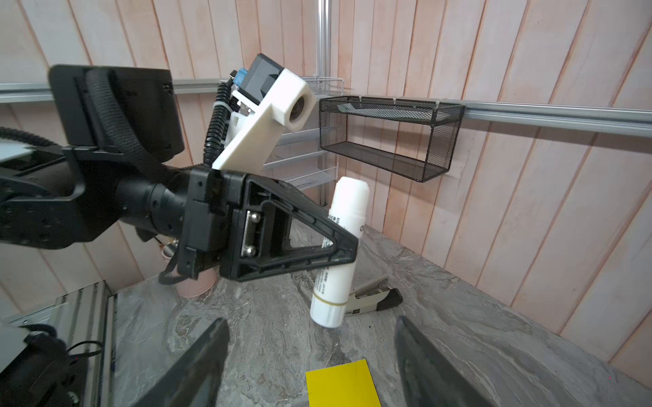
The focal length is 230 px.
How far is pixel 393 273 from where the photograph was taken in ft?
1.942

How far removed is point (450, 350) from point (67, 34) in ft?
3.028

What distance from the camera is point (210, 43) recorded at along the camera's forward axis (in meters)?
0.581

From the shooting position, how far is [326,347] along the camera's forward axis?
1.420 feet

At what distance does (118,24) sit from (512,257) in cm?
95.6

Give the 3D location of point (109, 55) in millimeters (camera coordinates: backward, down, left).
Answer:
(-481, -286, 423)

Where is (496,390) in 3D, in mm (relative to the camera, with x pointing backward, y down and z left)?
(-367, 289, -302)

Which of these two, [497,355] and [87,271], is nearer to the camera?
[497,355]

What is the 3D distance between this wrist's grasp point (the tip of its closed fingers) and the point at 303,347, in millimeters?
402

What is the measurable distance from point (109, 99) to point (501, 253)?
679 millimetres

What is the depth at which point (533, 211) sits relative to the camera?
1.465 ft

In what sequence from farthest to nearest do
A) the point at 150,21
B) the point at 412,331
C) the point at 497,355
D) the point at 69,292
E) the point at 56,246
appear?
the point at 69,292 > the point at 150,21 > the point at 497,355 > the point at 56,246 > the point at 412,331

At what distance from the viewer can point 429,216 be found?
62.1 centimetres

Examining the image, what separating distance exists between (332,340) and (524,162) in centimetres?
49.4

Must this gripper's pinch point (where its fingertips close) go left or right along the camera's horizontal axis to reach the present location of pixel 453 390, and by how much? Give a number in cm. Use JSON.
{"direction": "right", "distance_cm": 3.8}

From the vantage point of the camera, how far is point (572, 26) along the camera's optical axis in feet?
1.178

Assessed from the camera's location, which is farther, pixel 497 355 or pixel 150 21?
pixel 150 21

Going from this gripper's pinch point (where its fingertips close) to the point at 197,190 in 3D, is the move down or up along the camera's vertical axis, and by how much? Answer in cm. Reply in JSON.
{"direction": "up", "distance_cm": 5.5}

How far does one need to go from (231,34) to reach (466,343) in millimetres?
854

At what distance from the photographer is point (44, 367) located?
0.298 m

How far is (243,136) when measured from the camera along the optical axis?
0.157 m

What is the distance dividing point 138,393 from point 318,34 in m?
0.922

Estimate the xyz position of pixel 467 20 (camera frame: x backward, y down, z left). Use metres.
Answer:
(-0.458, -0.338, -0.319)

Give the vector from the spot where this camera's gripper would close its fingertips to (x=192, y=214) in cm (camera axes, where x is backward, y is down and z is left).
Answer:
(-3.8, -4.2, 6.8)

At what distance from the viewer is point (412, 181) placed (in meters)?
0.640

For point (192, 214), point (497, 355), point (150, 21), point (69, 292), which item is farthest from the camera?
point (69, 292)
